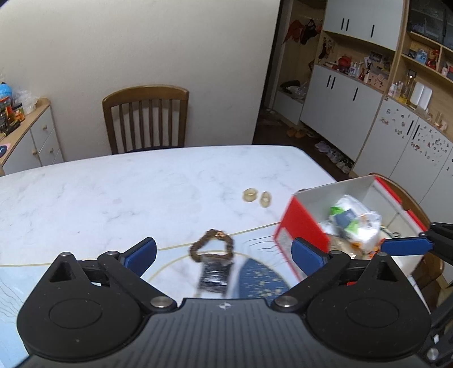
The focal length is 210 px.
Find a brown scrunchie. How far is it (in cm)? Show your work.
Pixel: (211, 234)
Opposite edges: (190, 247), (233, 243)
Size in the image = √((233 − 190)² + (247 − 243)²) = 43 px
Real size ≈ 6.9 cm
Depth = focal length × real size / size in the image = 210 × 6.9 / 43 = 33.7 cm
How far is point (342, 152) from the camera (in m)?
2.091
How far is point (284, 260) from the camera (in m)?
0.337
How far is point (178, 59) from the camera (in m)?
0.933
